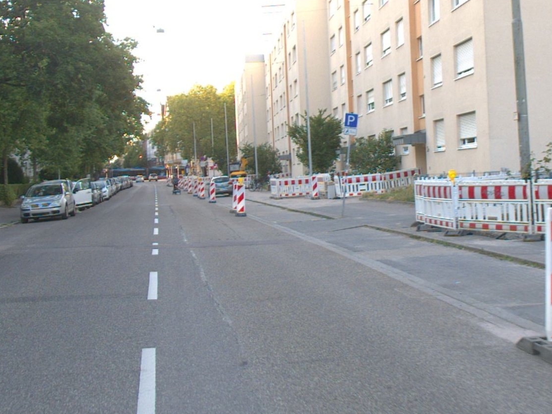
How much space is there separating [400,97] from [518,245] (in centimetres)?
2953

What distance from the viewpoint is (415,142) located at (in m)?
38.5

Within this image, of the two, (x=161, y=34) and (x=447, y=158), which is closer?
(x=447, y=158)

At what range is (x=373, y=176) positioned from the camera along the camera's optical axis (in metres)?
39.6

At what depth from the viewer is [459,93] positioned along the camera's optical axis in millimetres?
32545

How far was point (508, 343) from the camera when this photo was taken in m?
7.06

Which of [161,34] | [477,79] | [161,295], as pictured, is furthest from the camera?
[161,34]

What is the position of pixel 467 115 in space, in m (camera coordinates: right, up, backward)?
(7.85, 3.60, -32.25)

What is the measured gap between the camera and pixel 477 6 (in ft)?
97.7

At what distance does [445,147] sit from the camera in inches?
1385

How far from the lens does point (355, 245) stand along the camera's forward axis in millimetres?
16741

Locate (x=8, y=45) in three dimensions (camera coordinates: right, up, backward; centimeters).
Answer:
(-1093, 631, -3337)

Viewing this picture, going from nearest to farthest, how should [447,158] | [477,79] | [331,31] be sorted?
[477,79], [447,158], [331,31]

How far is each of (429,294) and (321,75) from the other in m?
57.2

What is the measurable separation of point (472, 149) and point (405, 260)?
61.4 feet

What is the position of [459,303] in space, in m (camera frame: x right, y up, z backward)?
(2.14, -1.08, -9.22)

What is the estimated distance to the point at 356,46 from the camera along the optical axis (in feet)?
178

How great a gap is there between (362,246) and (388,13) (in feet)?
99.8

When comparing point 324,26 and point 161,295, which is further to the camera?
point 324,26

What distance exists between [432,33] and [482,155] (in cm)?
825

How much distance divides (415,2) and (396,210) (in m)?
16.2

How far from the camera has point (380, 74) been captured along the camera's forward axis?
155 feet

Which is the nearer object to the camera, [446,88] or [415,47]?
[446,88]
